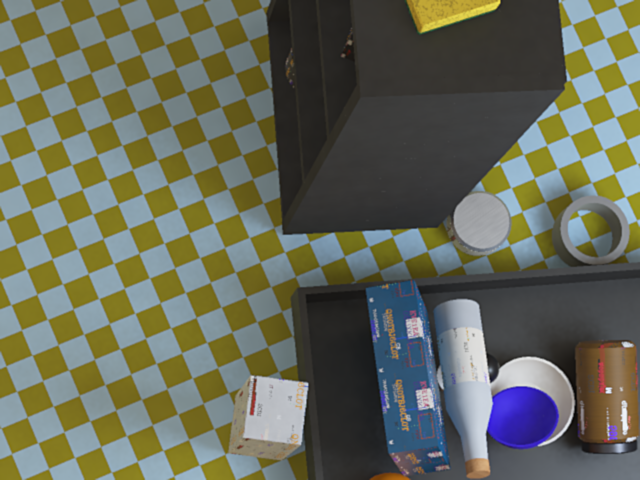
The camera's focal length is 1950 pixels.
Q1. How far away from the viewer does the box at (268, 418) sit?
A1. 2.38 metres

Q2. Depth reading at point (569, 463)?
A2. 2.62 metres

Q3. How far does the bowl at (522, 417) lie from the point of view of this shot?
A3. 2.58 metres

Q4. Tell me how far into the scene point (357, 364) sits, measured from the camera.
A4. 2.61 metres

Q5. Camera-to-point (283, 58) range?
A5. 2.67 metres

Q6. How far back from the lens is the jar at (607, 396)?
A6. 2.56 metres

